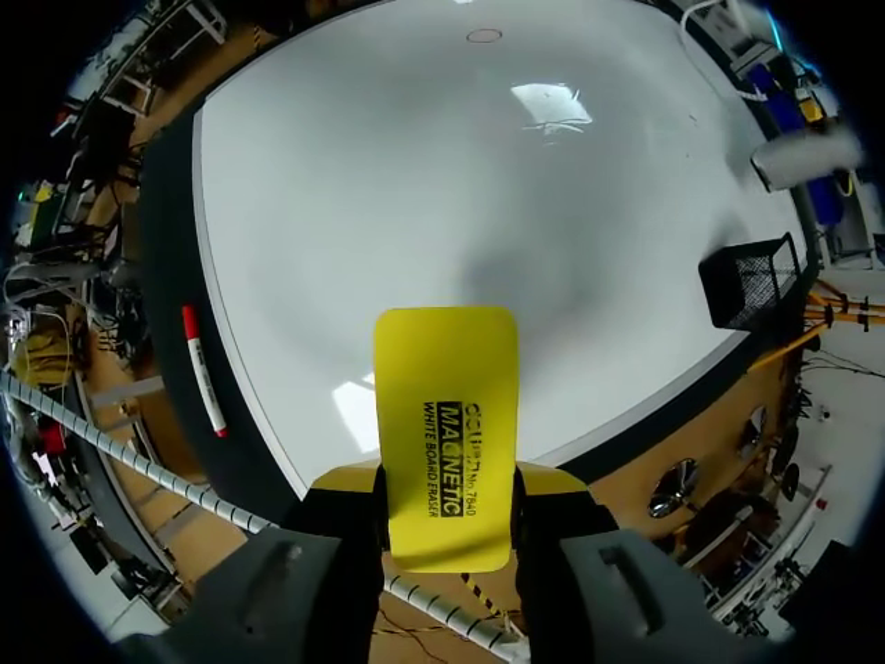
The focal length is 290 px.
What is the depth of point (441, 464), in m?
0.087
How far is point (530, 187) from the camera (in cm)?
20.3
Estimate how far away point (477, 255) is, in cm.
21.0
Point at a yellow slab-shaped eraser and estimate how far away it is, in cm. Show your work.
Position in the image: (447, 363)
Edges: (380, 439), (515, 439)
Size in pixels = 515 − 380 = 135 px
Real size ≈ 4.3 cm
Distance from the camera = focal length × real size ÷ size in pixels = 290 × 4.3 ÷ 135 = 9.2 cm
